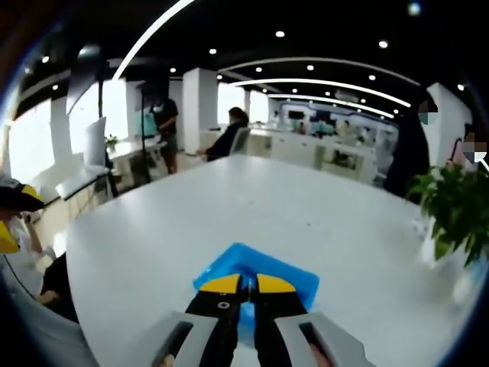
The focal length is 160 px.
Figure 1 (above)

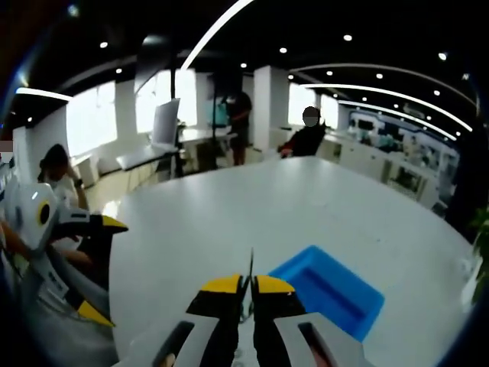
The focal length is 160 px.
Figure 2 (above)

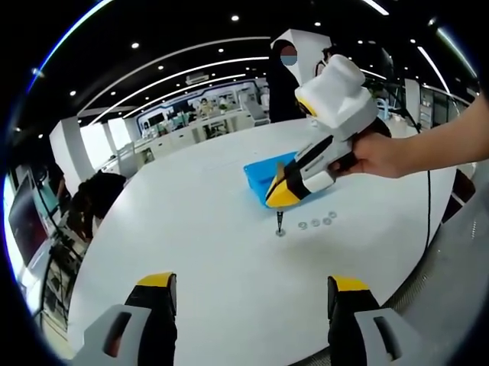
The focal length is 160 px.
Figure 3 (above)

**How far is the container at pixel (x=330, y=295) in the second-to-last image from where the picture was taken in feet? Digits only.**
0.7

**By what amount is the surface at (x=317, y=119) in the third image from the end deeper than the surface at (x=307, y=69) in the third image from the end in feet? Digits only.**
5.2

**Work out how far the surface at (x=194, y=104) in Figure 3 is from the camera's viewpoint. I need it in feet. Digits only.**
14.0

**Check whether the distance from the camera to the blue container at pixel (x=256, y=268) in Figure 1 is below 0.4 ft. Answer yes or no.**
No

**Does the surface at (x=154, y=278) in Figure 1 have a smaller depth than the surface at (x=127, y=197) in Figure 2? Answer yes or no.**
Yes

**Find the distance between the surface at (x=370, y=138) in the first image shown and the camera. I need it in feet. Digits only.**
11.6

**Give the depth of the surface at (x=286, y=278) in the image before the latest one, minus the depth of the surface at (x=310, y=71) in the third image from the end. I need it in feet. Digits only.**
-9.0

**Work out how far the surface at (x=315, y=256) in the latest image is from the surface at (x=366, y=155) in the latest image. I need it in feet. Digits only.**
0.5

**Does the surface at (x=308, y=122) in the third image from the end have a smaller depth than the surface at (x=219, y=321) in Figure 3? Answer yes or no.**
No

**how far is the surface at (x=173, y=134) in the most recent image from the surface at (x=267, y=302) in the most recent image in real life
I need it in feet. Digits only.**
8.7

